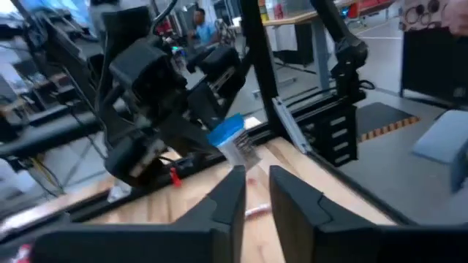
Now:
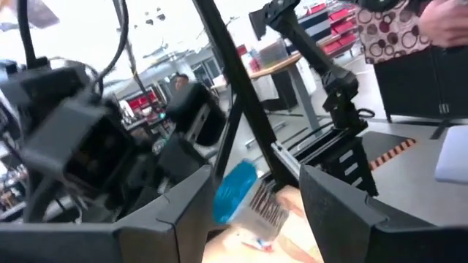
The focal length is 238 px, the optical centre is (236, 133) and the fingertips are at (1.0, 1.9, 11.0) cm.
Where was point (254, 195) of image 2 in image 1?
[238, 136]
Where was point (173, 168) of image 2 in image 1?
[196, 106]
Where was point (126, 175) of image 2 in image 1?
[163, 99]
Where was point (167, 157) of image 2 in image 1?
[194, 97]
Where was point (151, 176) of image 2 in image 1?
[180, 105]
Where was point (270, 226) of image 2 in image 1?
[242, 159]
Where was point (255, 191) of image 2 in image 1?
[239, 134]
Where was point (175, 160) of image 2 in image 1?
[199, 101]
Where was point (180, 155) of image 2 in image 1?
[204, 99]
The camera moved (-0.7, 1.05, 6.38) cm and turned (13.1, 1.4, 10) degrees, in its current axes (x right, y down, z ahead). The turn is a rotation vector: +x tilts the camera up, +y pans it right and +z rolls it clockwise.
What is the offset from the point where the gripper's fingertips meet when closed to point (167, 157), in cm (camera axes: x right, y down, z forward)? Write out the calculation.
Same point in image 1: (194, 97)
Lens distortion: small, but there's too little parallax to triangulate reliably
Depth: about 16.8 cm
Right of the camera = (x - centre x) * depth / focal length = (167 - 236) * 16.8 / 238 = -4.9 cm
Down from the camera = (y - centre y) * depth / focal length = (157 - 133) * 16.8 / 238 = 1.7 cm
From the fingertips = (right, down, depth) - fingertips = (-4.9, 1.7, 16.8) - (1.0, 1.9, 11.0) = (-5.9, -0.2, 5.8) cm
Would closing now pinch that exact spot? no
